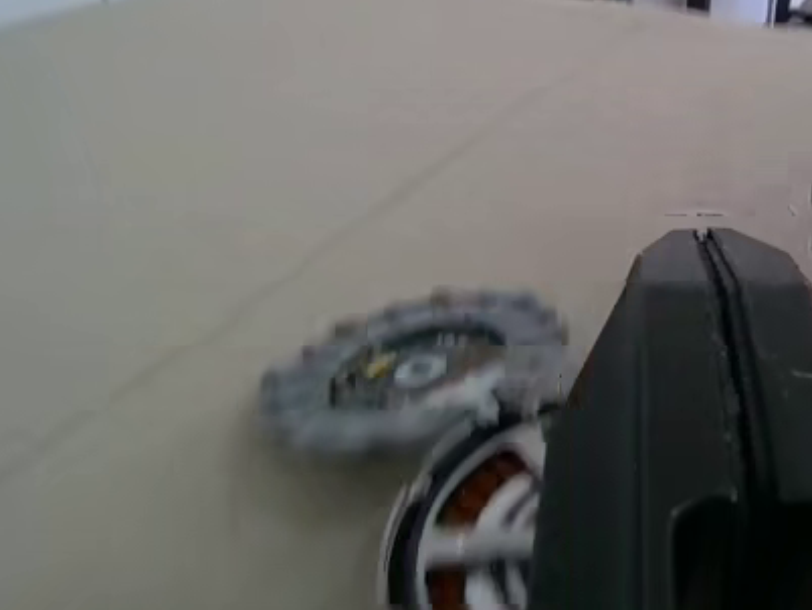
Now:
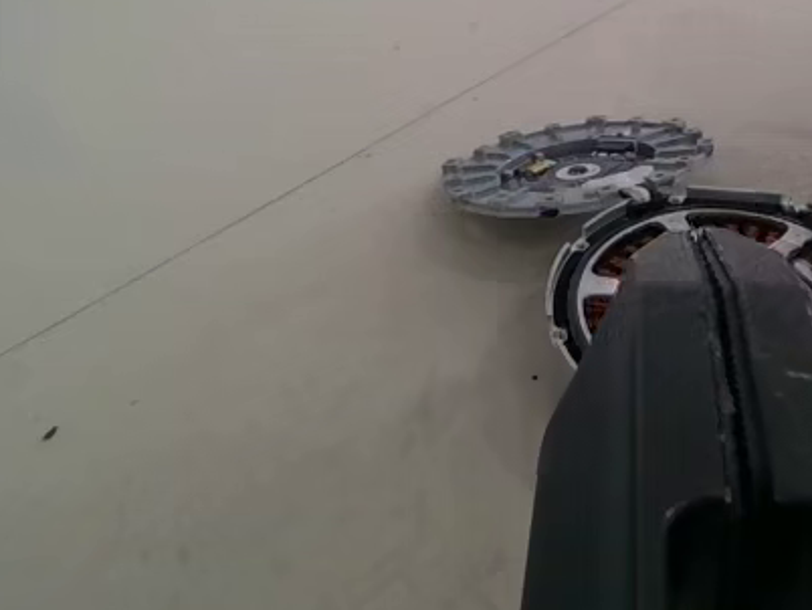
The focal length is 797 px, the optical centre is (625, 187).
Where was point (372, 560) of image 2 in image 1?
out of view
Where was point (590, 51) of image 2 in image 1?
[434, 210]
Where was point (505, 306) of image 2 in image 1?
[333, 579]
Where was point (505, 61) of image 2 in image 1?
[338, 230]
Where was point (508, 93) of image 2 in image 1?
[340, 273]
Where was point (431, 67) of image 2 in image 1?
[251, 244]
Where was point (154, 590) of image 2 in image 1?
out of view
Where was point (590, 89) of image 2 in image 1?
[434, 261]
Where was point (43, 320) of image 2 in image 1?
out of view
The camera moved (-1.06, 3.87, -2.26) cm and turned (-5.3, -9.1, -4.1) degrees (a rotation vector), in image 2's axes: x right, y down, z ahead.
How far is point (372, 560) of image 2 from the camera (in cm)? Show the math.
Same point in image 1: out of view, so can't triangulate
Depth ≈ 16.5 cm
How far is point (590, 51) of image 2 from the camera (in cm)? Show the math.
Same point in image 1: (434, 210)
Lens distortion: small
Corrected for the turn = (434, 210) rotated by (5.3, 9.1, 4.1) degrees = (565, 128)
Shift in y = 128 - 51 = 77 px
Pixels from centre = 128 - 187 = -59 px
Depth = (focal length · move down - pixels from centre · move ahead) / shift = (797 · 3.87 - (-59) · (-2.26)) / 77 = (3084.39 - 133.34) / 77 = 2951.05 / 77 = 38.3 cm
